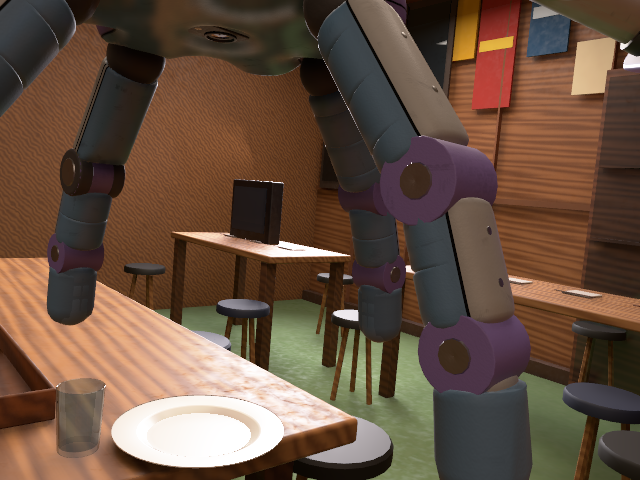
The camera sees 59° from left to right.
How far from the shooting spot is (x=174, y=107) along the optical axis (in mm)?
4871

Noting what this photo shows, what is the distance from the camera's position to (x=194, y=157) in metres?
5.045

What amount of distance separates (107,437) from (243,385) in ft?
1.115

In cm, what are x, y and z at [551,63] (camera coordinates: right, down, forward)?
(164.0, -125.0, 399.0)

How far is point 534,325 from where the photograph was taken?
407.2cm

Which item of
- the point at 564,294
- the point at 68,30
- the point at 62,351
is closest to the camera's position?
the point at 68,30

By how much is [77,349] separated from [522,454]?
1389 mm

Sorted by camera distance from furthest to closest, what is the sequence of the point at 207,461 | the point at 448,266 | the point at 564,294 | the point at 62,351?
the point at 564,294 > the point at 62,351 > the point at 207,461 > the point at 448,266

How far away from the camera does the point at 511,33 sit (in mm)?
4168

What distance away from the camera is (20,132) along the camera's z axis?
13.593ft

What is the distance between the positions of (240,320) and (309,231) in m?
1.606

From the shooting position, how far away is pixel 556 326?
12.943 feet

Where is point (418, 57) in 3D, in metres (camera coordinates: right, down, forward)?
(0.026, -0.048, 0.147)

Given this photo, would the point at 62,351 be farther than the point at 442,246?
Yes

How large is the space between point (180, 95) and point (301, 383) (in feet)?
9.238

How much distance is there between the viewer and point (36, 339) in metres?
1.399

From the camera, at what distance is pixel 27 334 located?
1.434m

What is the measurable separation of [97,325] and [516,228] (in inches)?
132.26

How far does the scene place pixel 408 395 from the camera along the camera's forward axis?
10.992 feet

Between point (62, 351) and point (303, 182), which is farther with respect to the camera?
point (303, 182)

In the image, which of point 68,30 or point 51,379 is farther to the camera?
point 51,379

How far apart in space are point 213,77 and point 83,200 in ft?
16.715

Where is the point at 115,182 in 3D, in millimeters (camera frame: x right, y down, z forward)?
(-95, -27, 263)
